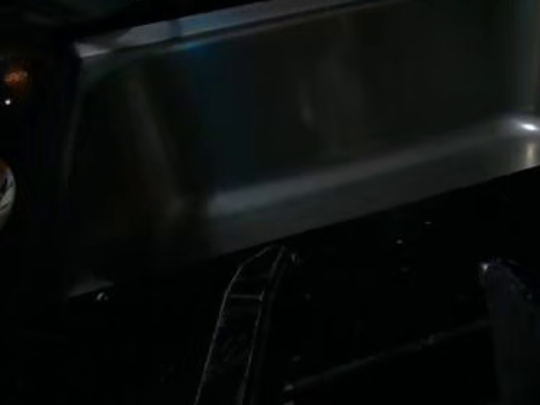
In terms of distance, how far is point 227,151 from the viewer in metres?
0.615

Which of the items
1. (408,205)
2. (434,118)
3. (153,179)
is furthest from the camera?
(434,118)

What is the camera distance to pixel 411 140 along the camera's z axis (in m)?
0.642

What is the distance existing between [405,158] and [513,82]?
0.147 metres

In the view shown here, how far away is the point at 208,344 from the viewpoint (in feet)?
0.259

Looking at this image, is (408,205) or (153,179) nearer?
(408,205)

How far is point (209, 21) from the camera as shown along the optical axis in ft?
1.880

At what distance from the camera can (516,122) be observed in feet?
2.093

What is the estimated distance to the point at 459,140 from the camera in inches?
25.27

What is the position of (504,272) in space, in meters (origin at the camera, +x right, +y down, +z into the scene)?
(0.041, 0.012, 0.098)

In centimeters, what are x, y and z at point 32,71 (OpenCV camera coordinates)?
(-17.9, -10.0, 47.6)

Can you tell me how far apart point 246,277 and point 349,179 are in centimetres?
55.2

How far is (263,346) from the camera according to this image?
0.258 ft

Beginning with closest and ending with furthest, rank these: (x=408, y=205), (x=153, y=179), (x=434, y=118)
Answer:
(x=408, y=205) < (x=153, y=179) < (x=434, y=118)

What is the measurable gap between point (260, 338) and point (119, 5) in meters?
0.518

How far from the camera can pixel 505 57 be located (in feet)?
2.003

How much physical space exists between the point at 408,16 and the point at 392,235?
424 millimetres

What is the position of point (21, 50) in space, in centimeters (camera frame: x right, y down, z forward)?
(-20.3, -12.6, 51.5)

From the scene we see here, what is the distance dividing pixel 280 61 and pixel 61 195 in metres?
0.283

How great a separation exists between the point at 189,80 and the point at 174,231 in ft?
0.477

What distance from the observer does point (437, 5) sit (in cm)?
58.3

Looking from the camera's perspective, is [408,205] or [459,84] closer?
[408,205]
